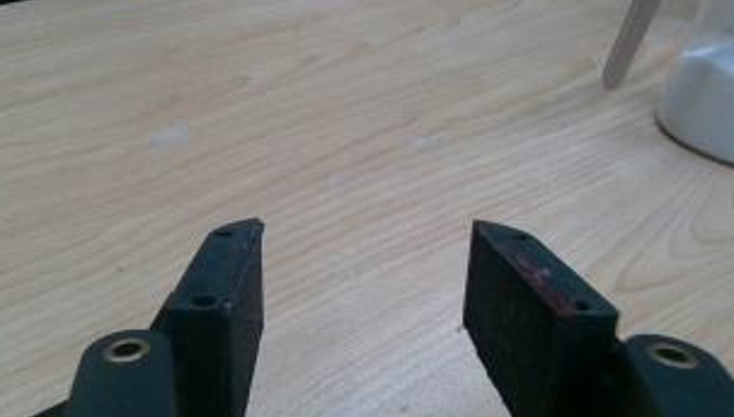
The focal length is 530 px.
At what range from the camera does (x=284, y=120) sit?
0.881ft

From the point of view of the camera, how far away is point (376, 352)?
16.0cm

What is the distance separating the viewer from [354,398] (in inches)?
5.80

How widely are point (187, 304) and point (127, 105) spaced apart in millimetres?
242

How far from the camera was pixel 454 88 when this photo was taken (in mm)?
299

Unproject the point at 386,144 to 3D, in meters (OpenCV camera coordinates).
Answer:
(0.008, -0.030, 0.253)

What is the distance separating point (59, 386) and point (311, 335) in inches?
3.01

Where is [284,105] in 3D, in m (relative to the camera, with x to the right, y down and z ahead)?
(-0.044, -0.055, 0.281)

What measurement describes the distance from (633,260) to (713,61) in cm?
10.3

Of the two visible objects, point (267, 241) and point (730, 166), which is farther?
point (730, 166)

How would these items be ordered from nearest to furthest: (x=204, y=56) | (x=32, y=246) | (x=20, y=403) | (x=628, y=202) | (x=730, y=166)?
1. (x=20, y=403)
2. (x=32, y=246)
3. (x=628, y=202)
4. (x=730, y=166)
5. (x=204, y=56)

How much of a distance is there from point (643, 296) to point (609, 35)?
0.789 feet

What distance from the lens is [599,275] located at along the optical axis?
0.623ft

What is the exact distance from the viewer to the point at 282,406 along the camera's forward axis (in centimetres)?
14.4

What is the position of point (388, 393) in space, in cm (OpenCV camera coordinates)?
(0.6, 5.3, 14.9)

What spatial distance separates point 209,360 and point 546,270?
5.3 cm

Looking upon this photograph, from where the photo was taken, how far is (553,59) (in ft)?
1.09

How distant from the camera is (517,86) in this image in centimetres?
30.4

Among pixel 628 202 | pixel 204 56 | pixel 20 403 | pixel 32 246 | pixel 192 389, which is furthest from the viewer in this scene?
pixel 204 56

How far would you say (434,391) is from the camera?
5.93 inches

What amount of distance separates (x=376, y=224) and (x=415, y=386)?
0.07m

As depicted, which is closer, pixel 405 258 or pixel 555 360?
pixel 555 360

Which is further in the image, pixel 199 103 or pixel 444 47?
pixel 444 47
